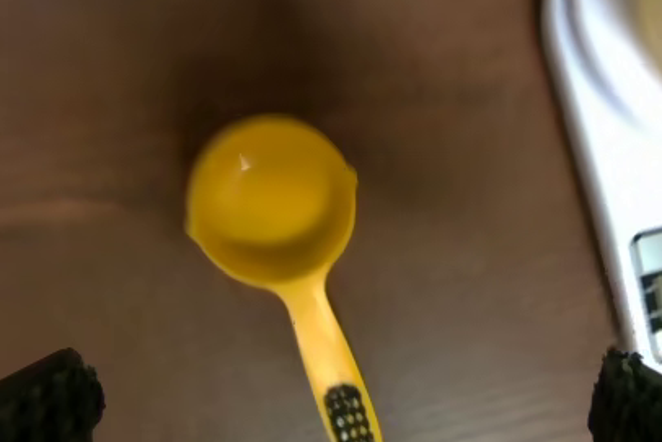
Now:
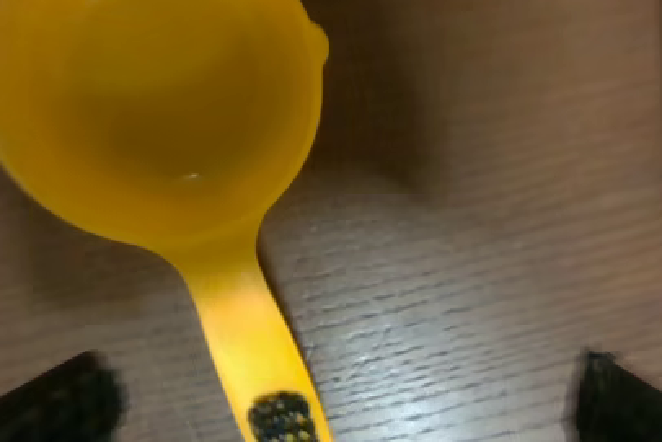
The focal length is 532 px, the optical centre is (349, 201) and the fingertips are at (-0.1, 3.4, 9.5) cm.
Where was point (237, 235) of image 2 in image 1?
[314, 278]
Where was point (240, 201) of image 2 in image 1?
[316, 257]
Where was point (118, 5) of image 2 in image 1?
[251, 168]
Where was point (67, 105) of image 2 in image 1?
[228, 219]
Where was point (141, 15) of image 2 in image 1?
[262, 172]
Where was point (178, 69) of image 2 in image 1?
[281, 197]
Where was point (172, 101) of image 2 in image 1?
[278, 214]
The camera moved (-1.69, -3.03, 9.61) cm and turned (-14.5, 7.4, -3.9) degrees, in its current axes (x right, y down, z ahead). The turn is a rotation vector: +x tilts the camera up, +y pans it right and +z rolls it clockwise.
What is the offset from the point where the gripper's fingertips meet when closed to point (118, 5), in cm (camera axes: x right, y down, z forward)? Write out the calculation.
In image 1: (251, 168)
Lens distortion: small
With the camera's turn undone = (251, 168) rotated by (14.5, -7.4, 3.9) degrees = (178, 14)
Parallax in x = 178 − 118 = 60 px
Pixels from centre = 178 − 349 = -171 px
Depth = (focal length × move right − pixels from centre × move ahead) / parallax = (532 × (-1.69) − (-171) × 9.61) / 60 = (-899.08 − (-1643.31)) / 60 = 744.23 / 60 = 12.4 cm
Right of the camera = (x − centre x) × depth / focal length = (118 − 349) × 12.4 / 532 = -5.4 cm
Down from the camera = (y − centre y) × depth / focal length = (5 − 201) × 12.4 / 532 = -4.6 cm
Offset = (right, down, depth) − fingertips = (-5.4, -4.6, 12.4) − (-0.1, 3.4, 9.5) = (-5.3, -8.0, 2.9) cm
Between the fingers? no
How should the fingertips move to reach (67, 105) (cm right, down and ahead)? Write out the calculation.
In image 1: (228, 219)
Lens distortion: small
With the camera's turn undone = (228, 219) rotated by (14.5, -7.4, 3.9) degrees = (152, 69)
Parallax in x = 152 − 67 = 85 px
Pixels from centre = 152 − 349 = -197 px
Depth = (focal length × move right − pixels from centre × move ahead) / parallax = (532 × (-1.69) − (-197) × 9.61) / 85 = (-899.08 − (-1893.17)) / 85 = 994.09 / 85 = 11.7 cm
Right of the camera = (x − centre x) × depth / focal length = (67 − 349) × 11.7 / 532 = -6.2 cm
Down from the camera = (y − centre y) × depth / focal length = (105 − 201) × 11.7 / 532 = -2.1 cm
Offset = (right, down, depth) − fingertips = (-6.2, -2.1, 11.7) − (-0.1, 3.4, 9.5) = (-6.1, -5.5, 2.2) cm
Between the fingers? no
